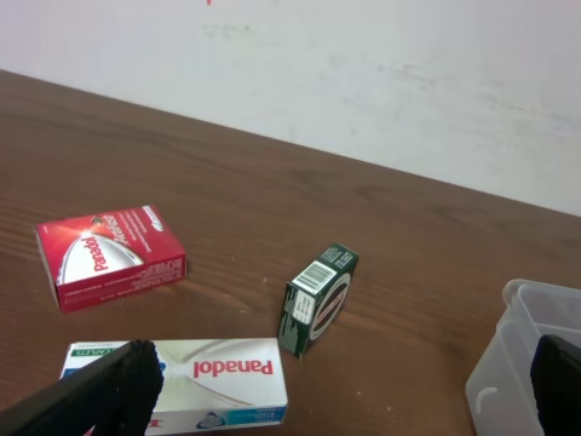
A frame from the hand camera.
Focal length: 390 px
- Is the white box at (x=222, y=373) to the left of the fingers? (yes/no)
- yes
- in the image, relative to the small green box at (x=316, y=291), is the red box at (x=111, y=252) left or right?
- left
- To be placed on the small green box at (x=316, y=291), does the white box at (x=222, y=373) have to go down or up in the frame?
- up
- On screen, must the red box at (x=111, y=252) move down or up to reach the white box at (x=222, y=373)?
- down
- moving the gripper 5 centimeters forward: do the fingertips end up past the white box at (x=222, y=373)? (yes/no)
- no
